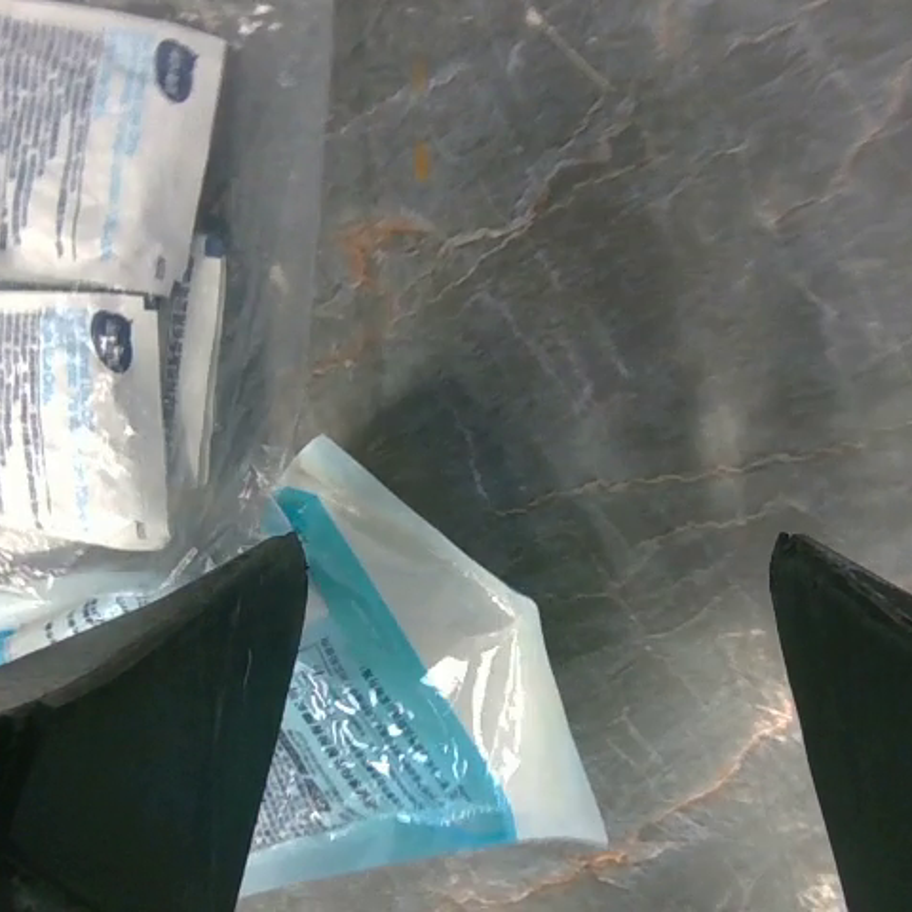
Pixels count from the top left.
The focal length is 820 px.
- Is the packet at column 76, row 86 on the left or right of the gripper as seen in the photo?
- left
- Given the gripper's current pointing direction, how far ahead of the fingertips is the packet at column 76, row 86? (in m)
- approx. 0.062 m
